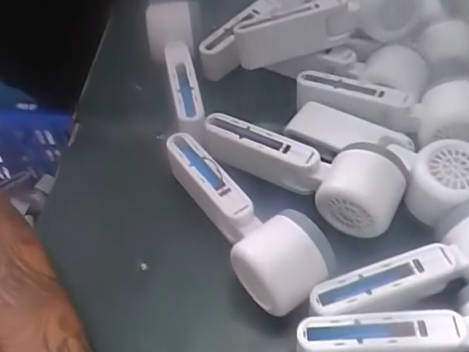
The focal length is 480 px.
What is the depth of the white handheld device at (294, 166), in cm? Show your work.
Edges: (206, 147), (405, 189)
Physical span ≈ 15.9 cm
Span in pixels = √((405 − 206)² + (189 − 147)²) = 203 px
Distance = focal length × physical span / span in pixels = 480 × 15.9 / 203 = 37.6 cm
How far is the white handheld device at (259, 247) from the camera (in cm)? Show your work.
Edges: (176, 133), (302, 302)
Physical span ≈ 15.5 cm
Span in pixels = √((302 − 176)² + (302 − 133)²) = 211 px
Distance = focal length × physical span / span in pixels = 480 × 15.5 / 211 = 35.3 cm
